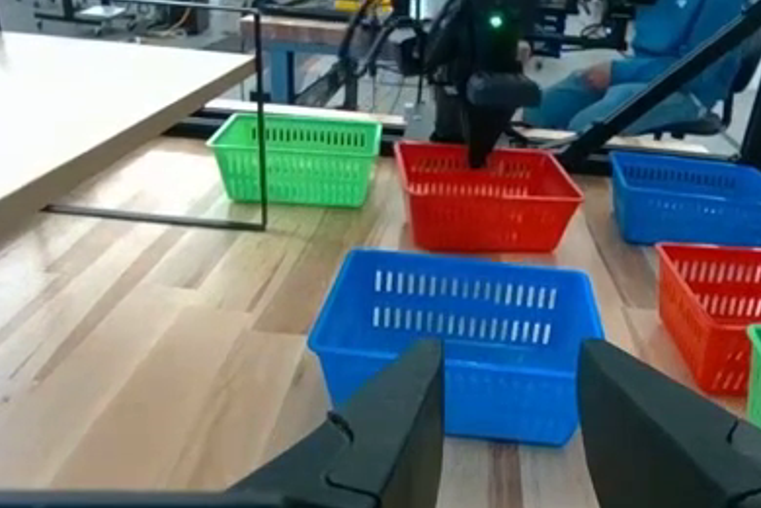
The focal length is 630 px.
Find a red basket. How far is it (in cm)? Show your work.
Location: (492, 208)
Endpoints: (406, 197), (580, 197)
Span in pixels = 580 - 406 = 174 px
Physical span ≈ 15.2 cm
Depth = focal length * physical span / span in pixels = 630 * 15.2 / 174 = 55.0 cm
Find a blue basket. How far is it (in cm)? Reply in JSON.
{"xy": [510, 313], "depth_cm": 41.9}
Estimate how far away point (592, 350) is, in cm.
9.9
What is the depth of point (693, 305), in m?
0.399
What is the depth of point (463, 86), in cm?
57.4
